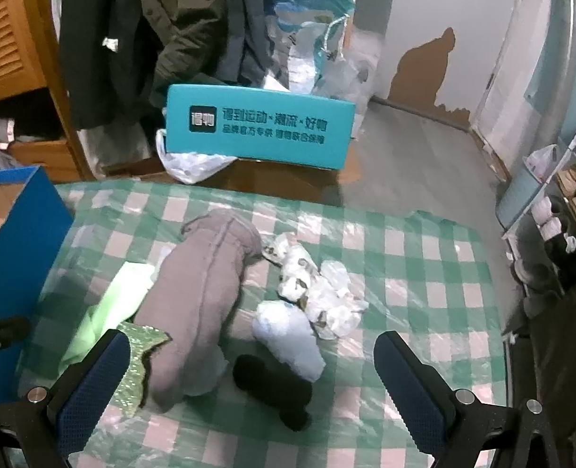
Q: Depth reading at pixel column 441, row 381?
[a] 12.3 centimetres
[b] 36.8 centimetres
[c] 7.1 centimetres
[d] 21.3 centimetres
A: [c]
Q: Quick check: how far is pixel column 434, row 346 from pixel column 187, row 174?
[a] 49.6 centimetres
[b] 91.4 centimetres
[c] 26.9 centimetres
[d] 168.4 centimetres
A: [a]
Q: which of pixel column 460, row 364 and pixel column 418, row 191 does the camera see from farther away
[a] pixel column 418, row 191
[b] pixel column 460, row 364
A: [a]
Q: Which of these is closer to the viewer: pixel column 187, row 174 or pixel column 434, row 346?
[a] pixel column 187, row 174
[b] pixel column 434, row 346
A: [b]
Q: I'd like the distance from the camera to pixel column 104, row 265.
[a] 30.1 centimetres
[b] 50.6 centimetres
A: [a]
